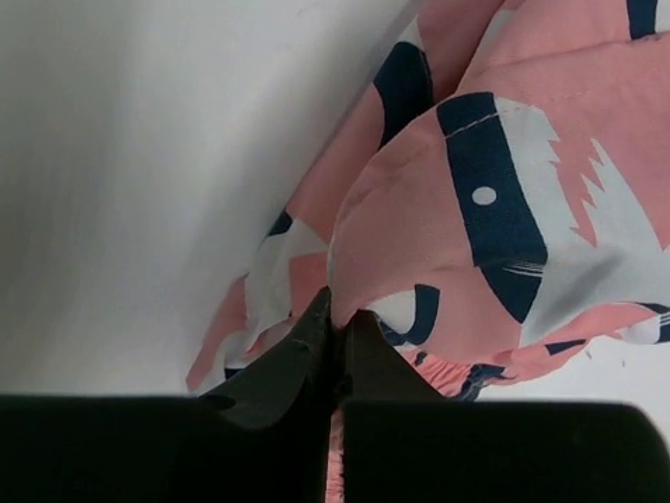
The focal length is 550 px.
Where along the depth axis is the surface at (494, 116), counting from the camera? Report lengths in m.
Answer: 0.187 m
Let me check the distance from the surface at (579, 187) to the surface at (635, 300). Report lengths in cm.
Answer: 6.3 cm
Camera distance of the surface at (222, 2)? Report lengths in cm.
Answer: 17.8 cm
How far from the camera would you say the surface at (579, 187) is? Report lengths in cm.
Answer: 19.5 cm
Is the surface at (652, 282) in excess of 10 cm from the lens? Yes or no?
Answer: Yes
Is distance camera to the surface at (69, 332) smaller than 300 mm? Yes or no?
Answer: Yes
